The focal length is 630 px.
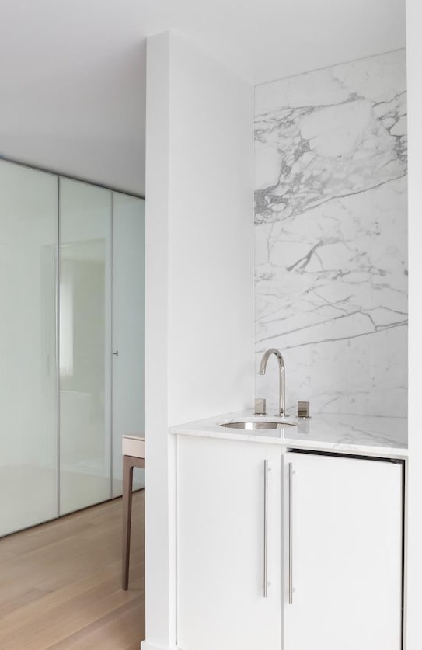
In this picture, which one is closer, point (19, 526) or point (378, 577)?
point (378, 577)

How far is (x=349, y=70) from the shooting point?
278cm

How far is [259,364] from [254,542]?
925 mm

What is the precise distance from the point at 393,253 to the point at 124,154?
2148mm

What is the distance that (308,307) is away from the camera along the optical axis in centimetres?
287

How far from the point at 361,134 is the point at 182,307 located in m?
1.11

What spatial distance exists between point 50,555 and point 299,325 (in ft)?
6.84

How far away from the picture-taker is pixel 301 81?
2.90 metres

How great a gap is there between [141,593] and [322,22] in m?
2.69

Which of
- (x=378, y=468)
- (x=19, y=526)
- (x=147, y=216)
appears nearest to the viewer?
(x=378, y=468)

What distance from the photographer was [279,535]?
2.21 m

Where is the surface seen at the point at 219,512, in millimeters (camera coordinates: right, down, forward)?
(32, 699, 2341)

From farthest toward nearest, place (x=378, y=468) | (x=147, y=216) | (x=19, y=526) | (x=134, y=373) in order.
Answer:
(x=134, y=373)
(x=19, y=526)
(x=147, y=216)
(x=378, y=468)

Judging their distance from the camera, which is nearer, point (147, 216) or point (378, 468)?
point (378, 468)

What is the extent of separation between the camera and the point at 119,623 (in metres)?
2.80

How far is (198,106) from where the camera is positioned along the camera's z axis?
103 inches

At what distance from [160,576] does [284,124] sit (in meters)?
2.05

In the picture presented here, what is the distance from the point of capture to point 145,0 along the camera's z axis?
225cm

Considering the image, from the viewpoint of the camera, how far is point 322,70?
2843mm

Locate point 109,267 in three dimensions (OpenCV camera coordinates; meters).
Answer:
(-0.78, -0.45, 4.89)

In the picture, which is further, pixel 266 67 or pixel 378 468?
pixel 266 67

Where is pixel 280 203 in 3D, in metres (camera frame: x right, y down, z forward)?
(0.32, -0.57, 2.96)

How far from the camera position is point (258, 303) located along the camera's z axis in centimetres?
300
